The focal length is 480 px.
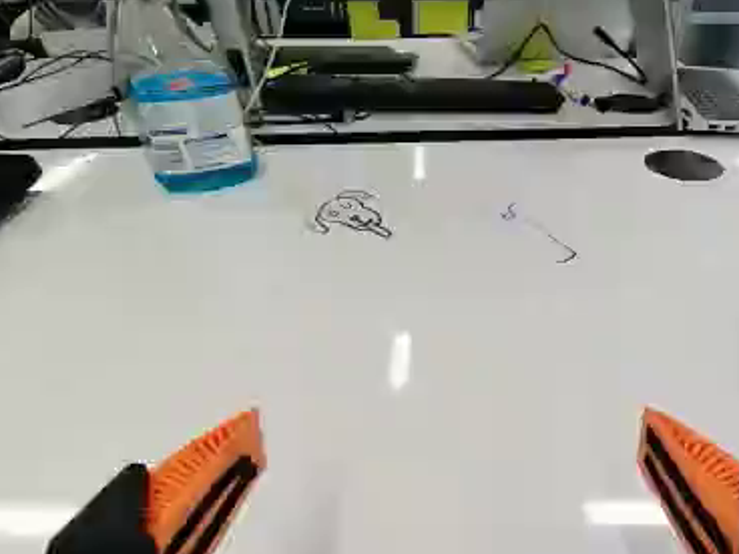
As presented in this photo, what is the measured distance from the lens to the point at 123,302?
1.353 feet

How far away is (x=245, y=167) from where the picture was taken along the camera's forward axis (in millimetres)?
575

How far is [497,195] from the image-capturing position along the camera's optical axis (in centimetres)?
52.4

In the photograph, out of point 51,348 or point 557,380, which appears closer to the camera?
point 557,380

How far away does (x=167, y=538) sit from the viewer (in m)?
0.127

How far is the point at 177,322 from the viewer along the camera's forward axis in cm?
38.4

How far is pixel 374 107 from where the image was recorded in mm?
742

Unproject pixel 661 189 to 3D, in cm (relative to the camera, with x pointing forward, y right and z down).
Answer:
(50.7, 33.0, -10.0)

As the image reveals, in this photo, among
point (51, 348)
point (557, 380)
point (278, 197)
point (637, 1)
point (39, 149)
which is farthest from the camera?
point (637, 1)

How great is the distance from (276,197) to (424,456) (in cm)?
37.3

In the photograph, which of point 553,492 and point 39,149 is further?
point 39,149

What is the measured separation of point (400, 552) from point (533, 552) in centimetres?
6.3

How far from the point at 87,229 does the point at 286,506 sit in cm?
38.8

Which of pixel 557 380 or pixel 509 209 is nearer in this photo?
pixel 557 380

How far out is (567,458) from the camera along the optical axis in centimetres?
24.7

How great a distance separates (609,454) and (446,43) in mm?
1064

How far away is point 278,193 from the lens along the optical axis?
0.564m

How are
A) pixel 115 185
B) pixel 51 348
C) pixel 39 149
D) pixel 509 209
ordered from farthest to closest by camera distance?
pixel 39 149 → pixel 115 185 → pixel 509 209 → pixel 51 348

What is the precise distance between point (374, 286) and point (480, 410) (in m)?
0.156

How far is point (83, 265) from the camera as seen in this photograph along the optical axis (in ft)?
1.514

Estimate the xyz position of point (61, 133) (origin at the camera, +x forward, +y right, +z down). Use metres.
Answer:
(0.683, -0.380, -0.177)

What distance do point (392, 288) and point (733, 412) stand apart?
0.258 meters

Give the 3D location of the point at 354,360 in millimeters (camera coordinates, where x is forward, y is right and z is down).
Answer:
(328, -9, 57)
